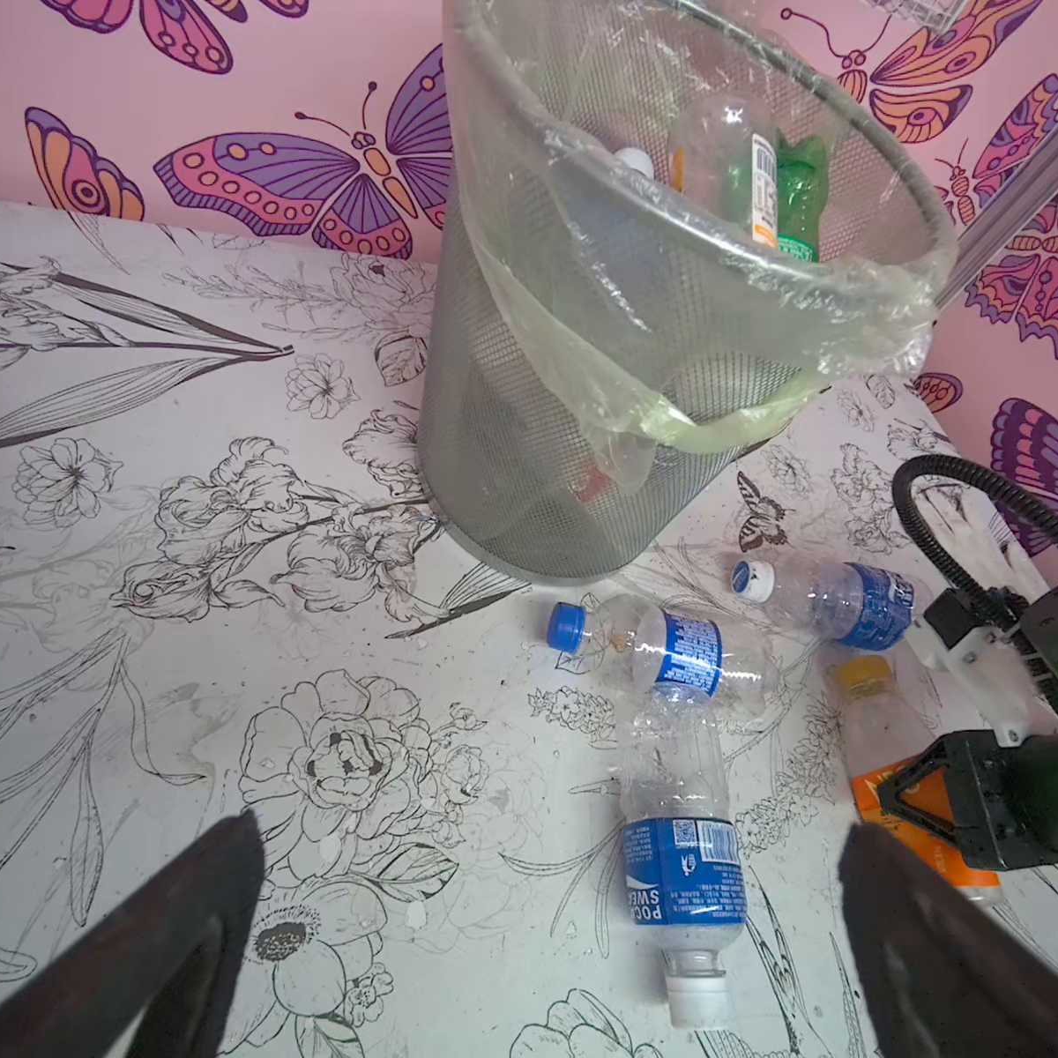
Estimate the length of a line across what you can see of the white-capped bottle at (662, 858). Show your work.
Real span ~ 6.5 cm
Edge pixels: (623, 865), (737, 847)
Span in the image = sqrt((737 - 623)**2 + (865 - 847)**2) = 115 px
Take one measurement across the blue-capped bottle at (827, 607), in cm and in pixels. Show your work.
Real span ~ 5.9 cm
Edge pixels: (820, 635), (839, 561)
Span in the image = sqrt((839 - 820)**2 + (635 - 561)**2) = 76 px
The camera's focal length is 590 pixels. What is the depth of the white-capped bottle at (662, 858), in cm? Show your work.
Depth = focal length * real span / span in the image = 590 * 6.5 / 115 = 33.3 cm
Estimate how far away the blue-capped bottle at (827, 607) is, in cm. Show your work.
Depth = focal length * real span / span in the image = 590 * 5.9 / 76 = 45.8 cm
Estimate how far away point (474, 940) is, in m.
0.33
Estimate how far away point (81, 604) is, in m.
0.35
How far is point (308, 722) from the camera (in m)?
0.35
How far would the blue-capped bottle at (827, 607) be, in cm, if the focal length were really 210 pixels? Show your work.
Depth = focal length * real span / span in the image = 210 * 5.9 / 76 = 16.3 cm
